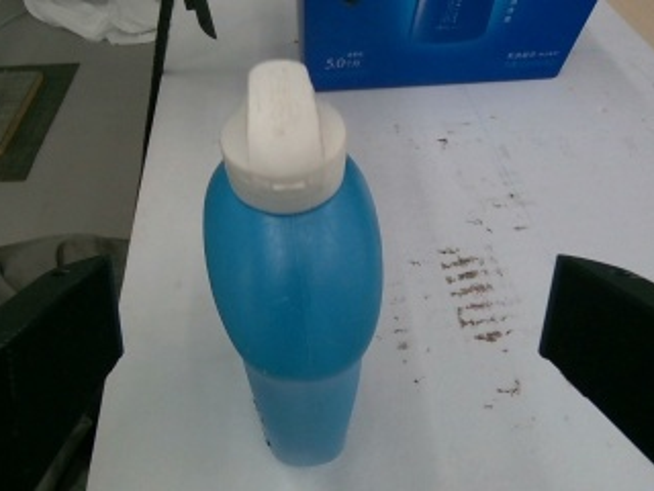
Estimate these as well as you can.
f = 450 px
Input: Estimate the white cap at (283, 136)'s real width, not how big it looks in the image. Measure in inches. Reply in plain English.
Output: The white cap at (283, 136) has a width of 1.2in.
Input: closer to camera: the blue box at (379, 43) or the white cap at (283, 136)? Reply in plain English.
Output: Measured from the camera, the closer of the blue box at (379, 43) and the white cap at (283, 136) is the white cap.
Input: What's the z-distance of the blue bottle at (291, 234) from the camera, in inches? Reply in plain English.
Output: In camera coordinates, the blue bottle at (291, 234) has a depth of 4.5in.
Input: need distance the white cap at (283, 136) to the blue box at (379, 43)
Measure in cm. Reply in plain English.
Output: The estimated distance from the blue box at (379, 43) to the white cap at (283, 136) is 33.2cm.
